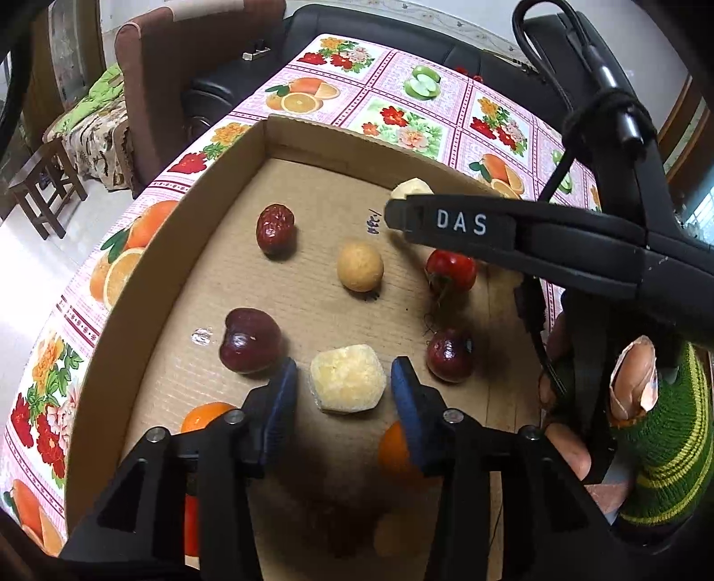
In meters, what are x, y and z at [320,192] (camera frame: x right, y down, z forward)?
(-0.017, -0.072, 0.188)

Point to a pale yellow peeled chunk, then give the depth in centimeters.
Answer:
(347, 379), 10.5 centimeters

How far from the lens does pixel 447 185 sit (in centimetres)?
19.0

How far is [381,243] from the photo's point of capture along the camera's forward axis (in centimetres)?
17.6

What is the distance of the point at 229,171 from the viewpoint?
15.6cm

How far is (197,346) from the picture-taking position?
124 mm

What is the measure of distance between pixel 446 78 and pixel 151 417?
1.570ft

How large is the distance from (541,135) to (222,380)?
1.645ft

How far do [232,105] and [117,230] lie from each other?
3.232 ft

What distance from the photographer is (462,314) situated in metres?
0.16

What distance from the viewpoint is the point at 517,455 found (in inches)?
2.30

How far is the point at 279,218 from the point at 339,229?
0.04 m

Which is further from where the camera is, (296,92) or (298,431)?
(296,92)

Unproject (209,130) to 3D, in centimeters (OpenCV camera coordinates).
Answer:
(-13.2, -16.0, 21.3)

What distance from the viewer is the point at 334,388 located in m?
0.10

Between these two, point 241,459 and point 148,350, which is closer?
point 241,459

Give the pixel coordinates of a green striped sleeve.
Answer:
(665, 429)

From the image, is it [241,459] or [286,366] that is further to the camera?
[286,366]

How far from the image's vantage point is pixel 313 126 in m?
0.17
